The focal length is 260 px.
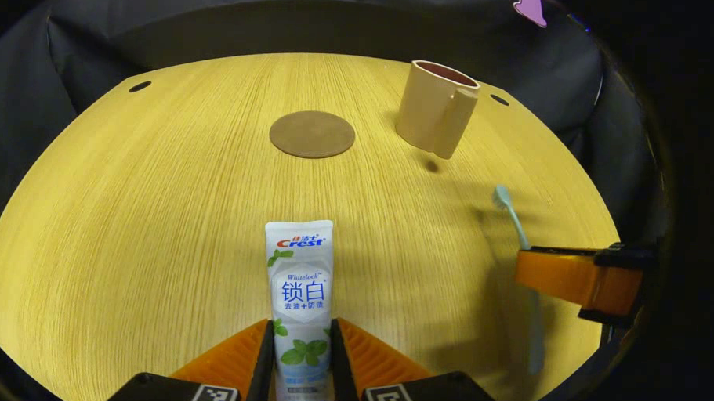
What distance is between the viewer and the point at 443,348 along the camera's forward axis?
0.456 ft

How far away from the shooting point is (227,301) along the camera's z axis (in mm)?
134

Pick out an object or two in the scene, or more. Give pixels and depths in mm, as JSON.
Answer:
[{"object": "white plastic toothpaste tube", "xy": [300, 305], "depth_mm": 111}, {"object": "yellow wood-grain tabletop", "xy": [137, 234], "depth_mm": 146}, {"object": "tall beige ceramic cup", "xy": [434, 106], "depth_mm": 222}, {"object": "round brown coaster", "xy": [312, 133], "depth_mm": 256}]

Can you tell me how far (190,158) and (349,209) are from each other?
0.558 feet

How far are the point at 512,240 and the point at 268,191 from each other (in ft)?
0.773

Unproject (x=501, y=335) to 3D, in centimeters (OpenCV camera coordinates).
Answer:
(12.6, 11.5, 15.1)

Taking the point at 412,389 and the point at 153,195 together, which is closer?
the point at 412,389

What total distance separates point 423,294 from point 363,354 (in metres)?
0.081

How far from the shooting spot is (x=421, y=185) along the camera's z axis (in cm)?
23.3

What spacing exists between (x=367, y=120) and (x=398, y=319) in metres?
0.246

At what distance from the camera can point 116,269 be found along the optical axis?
0.121 meters

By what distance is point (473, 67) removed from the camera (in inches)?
21.46

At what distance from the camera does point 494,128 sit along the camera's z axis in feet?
1.141

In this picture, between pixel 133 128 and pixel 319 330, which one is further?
pixel 133 128

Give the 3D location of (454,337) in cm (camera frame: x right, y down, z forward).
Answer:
(7.5, 10.6, 14.6)

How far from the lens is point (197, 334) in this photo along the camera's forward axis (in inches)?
4.47

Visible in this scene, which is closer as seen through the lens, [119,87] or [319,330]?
[319,330]

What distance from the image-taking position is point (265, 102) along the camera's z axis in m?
0.293
